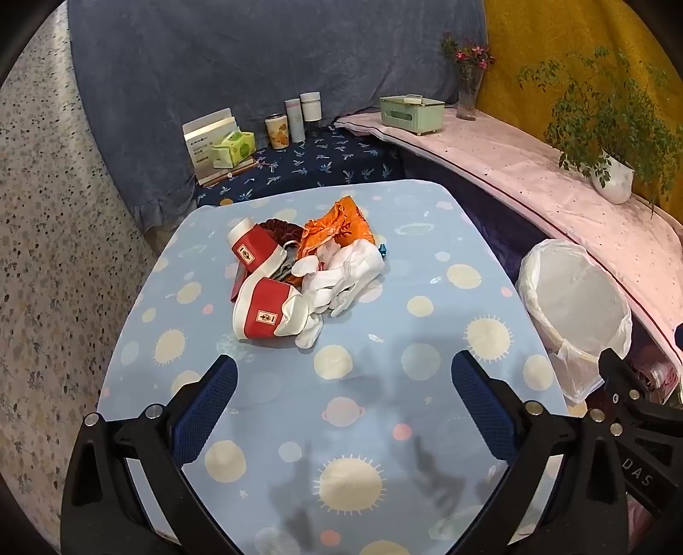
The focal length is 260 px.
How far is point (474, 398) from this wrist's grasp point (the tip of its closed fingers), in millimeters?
70

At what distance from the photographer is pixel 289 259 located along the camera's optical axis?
14.53 inches

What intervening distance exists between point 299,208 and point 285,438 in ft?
1.422

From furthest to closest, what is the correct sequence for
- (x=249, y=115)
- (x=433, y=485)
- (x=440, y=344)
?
1. (x=249, y=115)
2. (x=440, y=344)
3. (x=433, y=485)

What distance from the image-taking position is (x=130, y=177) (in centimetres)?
67.1

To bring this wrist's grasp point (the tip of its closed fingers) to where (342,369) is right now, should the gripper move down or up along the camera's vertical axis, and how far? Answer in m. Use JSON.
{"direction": "down", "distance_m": 0.070}

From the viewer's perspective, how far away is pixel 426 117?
0.685 m

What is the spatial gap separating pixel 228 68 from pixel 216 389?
3.458ft

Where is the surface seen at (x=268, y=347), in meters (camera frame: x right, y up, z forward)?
(-0.093, -0.089, 0.314)

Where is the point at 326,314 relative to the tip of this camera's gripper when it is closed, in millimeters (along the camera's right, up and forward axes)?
(-20, -15, 210)

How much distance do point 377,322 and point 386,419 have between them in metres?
0.123

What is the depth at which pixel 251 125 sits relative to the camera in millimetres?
885

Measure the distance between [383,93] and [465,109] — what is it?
0.390 metres

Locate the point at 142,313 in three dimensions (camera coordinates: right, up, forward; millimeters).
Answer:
(-367, -67, 376)

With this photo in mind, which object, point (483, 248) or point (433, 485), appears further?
point (483, 248)

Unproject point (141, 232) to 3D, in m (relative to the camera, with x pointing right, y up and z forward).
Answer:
(-0.779, 0.175, 0.789)

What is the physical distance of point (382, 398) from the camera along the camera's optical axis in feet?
0.844

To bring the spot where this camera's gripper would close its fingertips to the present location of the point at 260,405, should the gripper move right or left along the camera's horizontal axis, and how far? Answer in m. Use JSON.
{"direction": "left", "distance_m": 0.092}

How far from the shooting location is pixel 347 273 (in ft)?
1.039

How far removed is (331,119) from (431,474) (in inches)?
47.55

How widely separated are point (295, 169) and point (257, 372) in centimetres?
65.7

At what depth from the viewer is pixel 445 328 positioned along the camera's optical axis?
30.7cm

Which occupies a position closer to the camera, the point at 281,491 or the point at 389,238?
the point at 281,491

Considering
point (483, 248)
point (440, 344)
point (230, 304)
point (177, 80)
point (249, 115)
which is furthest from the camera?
point (249, 115)

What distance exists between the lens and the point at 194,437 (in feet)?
0.209

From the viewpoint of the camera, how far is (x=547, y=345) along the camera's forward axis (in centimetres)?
26.3
